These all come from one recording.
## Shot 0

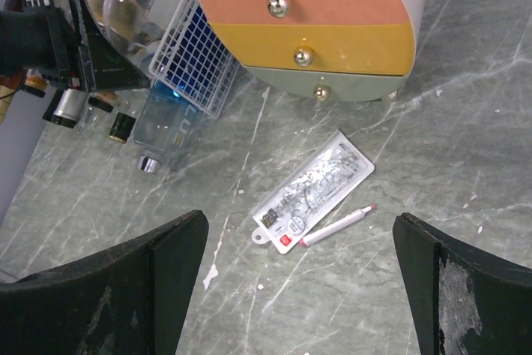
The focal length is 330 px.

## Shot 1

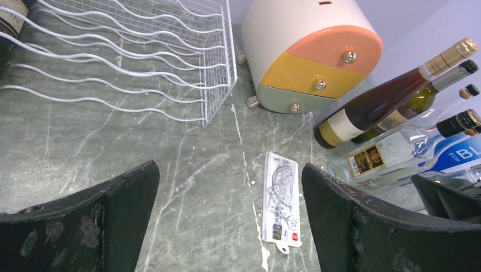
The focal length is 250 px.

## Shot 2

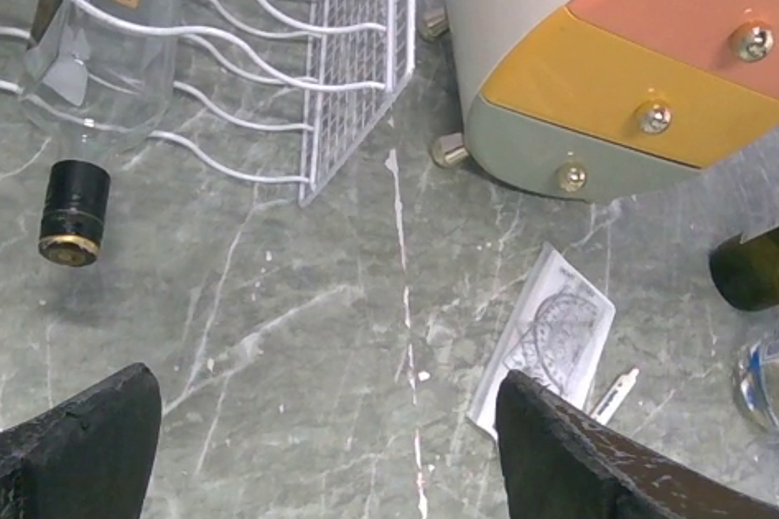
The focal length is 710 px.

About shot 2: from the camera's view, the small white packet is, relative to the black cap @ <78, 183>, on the right.
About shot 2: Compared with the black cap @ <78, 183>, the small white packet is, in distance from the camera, farther.
